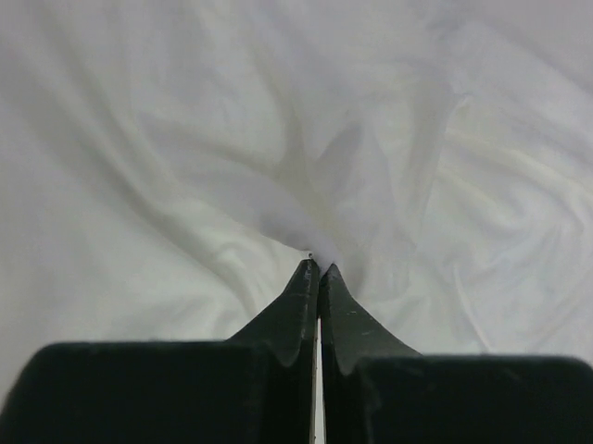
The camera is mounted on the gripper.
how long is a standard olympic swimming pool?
An Olympic swimming pool is 50 metres long.
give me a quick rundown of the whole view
A wrinkled piece of white or pale grey cloth fills nearly the whole view, with soft folds running across it. At the bottom, the dark gripper's two fingers come together at their tips, right by a fold in the cloth. No other objects stand out.
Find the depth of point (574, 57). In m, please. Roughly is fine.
roughly 0.21 metres
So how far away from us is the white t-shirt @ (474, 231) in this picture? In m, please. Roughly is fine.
roughly 0.23 metres
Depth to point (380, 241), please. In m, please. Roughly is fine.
roughly 0.22 metres
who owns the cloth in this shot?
Can't tell from the photo
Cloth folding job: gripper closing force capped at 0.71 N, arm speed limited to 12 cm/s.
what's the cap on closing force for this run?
The closing force is capped at 0.71 N.
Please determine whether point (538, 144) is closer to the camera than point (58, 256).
no
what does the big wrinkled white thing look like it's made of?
Soft fabric, maybe cotton
